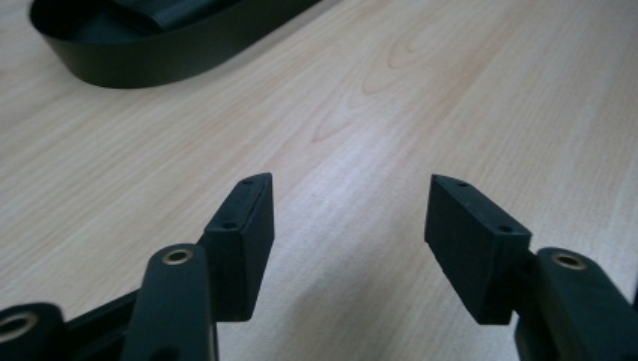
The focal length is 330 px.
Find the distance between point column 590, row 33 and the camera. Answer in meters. roughly 0.209 meters
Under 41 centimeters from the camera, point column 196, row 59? yes
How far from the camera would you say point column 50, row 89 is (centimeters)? roughly 21.0 centimeters
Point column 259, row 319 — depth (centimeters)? roughly 11.7 centimeters
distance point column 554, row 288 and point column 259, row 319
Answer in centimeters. roughly 9.2 centimeters
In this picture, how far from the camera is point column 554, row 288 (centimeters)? roughly 5.7 centimeters
